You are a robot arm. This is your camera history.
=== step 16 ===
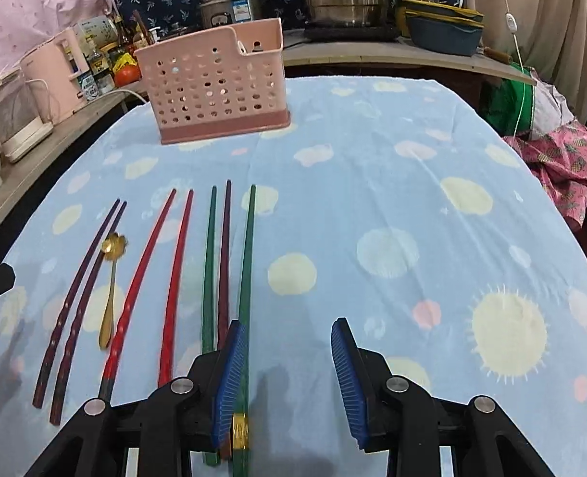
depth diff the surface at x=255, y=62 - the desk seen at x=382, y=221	79 mm
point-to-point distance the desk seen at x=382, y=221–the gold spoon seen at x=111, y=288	228 mm
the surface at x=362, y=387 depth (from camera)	76 mm
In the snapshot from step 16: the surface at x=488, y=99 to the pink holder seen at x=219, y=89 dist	822 mm
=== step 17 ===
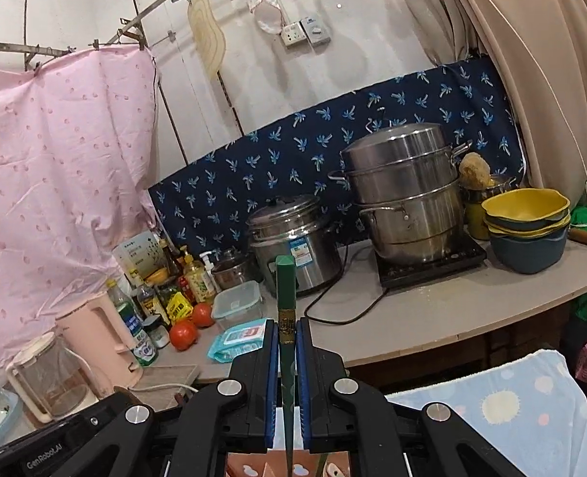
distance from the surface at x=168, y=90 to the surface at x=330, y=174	810 mm
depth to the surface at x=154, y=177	1207 mm
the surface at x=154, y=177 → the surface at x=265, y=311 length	817 mm
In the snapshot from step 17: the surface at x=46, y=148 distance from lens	703 mm
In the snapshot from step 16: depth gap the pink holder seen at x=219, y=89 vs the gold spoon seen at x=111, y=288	115 mm
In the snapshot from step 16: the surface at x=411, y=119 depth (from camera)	356 mm
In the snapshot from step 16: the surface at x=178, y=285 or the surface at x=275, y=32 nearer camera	the surface at x=178, y=285
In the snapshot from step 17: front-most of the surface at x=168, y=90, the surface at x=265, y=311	the surface at x=265, y=311
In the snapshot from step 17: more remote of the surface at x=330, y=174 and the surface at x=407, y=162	the surface at x=330, y=174
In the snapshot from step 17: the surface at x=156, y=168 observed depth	1216 mm
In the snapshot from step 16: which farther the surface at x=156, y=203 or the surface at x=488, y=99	the surface at x=488, y=99
